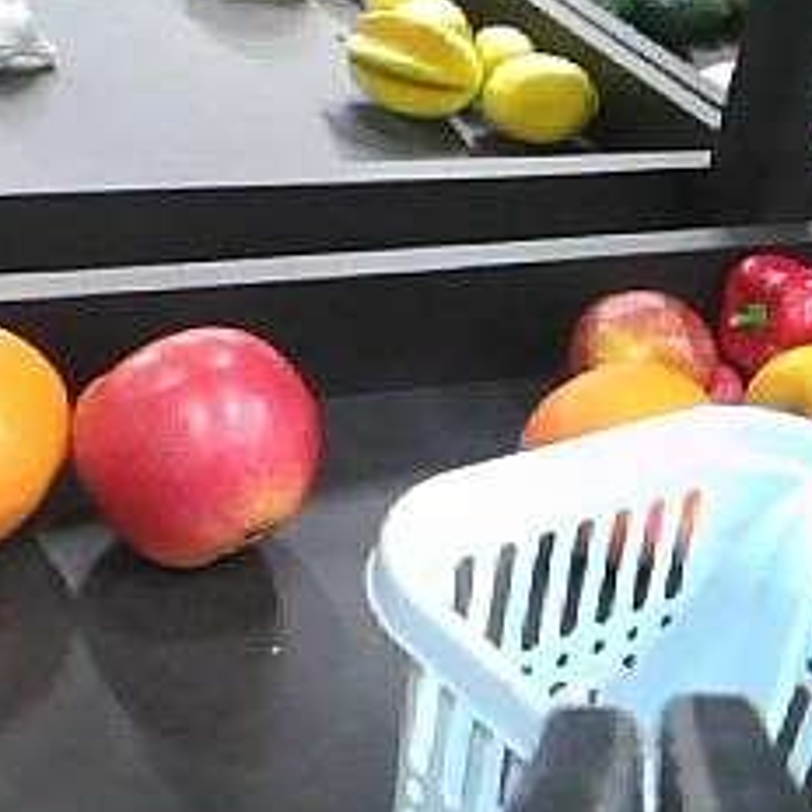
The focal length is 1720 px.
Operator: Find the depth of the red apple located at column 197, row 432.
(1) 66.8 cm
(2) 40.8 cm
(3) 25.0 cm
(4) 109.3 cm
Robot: 1
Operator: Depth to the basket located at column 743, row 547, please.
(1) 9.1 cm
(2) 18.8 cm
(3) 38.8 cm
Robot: 3
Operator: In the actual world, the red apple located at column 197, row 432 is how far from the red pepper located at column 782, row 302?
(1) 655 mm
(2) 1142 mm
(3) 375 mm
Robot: 3
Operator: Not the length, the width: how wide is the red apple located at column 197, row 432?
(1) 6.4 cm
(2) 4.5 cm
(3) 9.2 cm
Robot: 3
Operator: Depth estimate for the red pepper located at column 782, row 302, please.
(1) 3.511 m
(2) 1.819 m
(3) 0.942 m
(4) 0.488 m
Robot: 3
